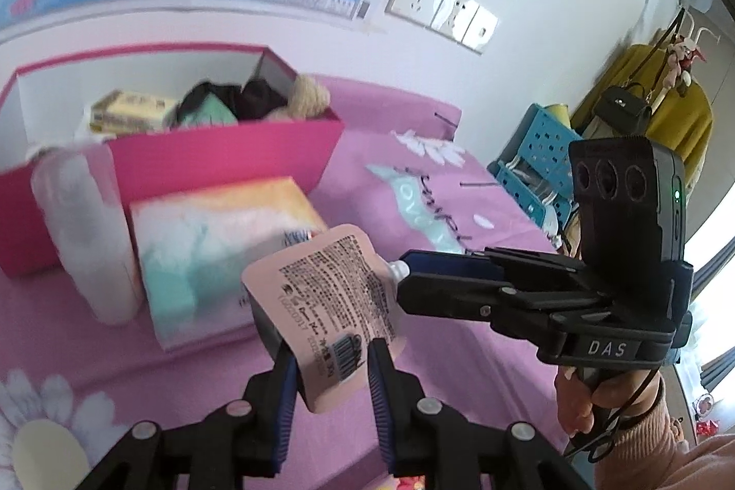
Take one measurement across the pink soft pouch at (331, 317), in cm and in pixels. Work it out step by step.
Real size ~ 6.9 cm
Endpoints: (298, 244), (363, 387)
Size in the image = sqrt((363 - 298)**2 + (387 - 244)**2) = 157 px
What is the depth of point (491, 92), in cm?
55.3
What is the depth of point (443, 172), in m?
0.431
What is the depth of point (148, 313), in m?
0.182
